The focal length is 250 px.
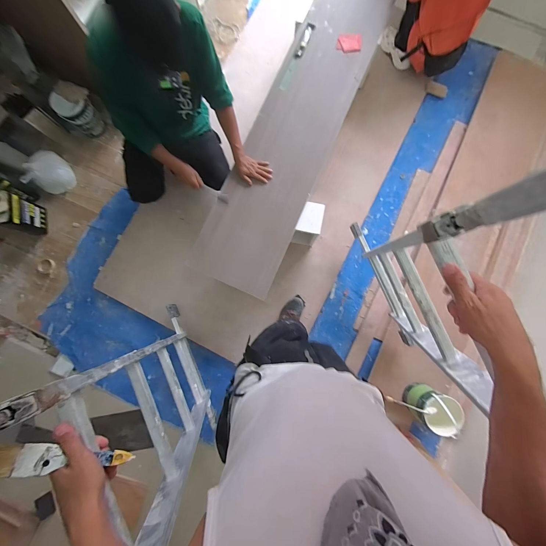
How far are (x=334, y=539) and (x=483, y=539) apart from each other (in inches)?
4.30

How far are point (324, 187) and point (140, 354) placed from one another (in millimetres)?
1243

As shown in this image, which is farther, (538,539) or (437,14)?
(437,14)

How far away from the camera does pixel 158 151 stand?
45.51 inches

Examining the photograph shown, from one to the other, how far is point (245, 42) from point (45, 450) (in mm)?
2169

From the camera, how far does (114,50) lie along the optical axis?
810 millimetres

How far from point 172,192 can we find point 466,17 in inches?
67.11

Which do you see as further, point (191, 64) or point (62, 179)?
point (62, 179)

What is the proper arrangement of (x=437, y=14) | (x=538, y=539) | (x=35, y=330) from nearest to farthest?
(x=538, y=539) < (x=437, y=14) < (x=35, y=330)

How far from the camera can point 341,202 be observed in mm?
1478

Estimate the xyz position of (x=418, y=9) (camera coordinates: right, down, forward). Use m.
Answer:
(0.741, -1.343, 1.300)

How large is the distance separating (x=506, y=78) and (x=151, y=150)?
79.51 inches

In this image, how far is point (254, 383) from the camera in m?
0.506

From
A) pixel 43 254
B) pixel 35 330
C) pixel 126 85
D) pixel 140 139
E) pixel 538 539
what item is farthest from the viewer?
pixel 43 254

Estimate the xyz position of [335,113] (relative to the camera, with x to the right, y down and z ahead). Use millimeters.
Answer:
(288, -739, 1180)

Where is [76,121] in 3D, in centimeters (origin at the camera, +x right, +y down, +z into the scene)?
(-113.3, -87.8, 147.2)

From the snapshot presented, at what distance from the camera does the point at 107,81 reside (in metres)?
0.876

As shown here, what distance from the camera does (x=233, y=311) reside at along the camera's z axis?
4.529 ft

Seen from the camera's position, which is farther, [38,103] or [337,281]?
[38,103]

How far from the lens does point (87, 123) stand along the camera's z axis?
4.897 feet

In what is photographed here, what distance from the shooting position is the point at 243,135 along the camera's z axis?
4.791 ft

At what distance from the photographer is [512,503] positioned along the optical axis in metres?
0.273

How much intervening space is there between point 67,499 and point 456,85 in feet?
7.712
